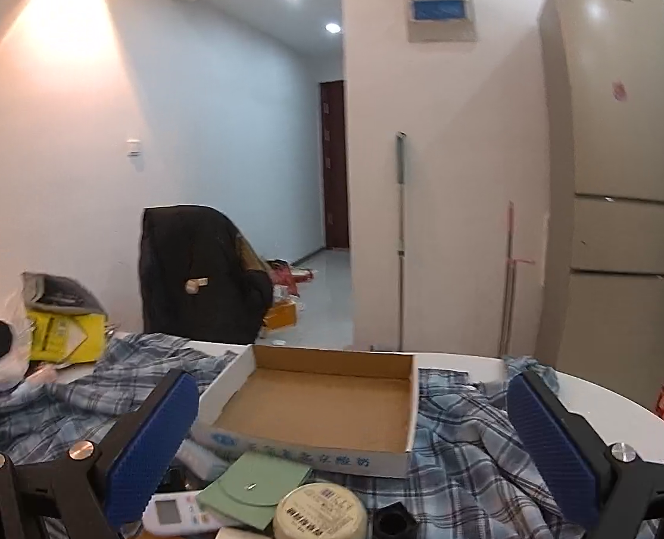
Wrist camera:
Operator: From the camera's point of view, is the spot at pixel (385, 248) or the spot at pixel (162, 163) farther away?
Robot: spot at pixel (162, 163)
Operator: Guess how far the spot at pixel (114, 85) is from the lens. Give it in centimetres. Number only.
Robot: 166
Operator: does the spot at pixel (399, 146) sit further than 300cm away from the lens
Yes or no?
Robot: No
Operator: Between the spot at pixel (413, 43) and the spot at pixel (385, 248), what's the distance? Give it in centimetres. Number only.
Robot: 100
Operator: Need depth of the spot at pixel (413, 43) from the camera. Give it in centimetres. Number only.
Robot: 145
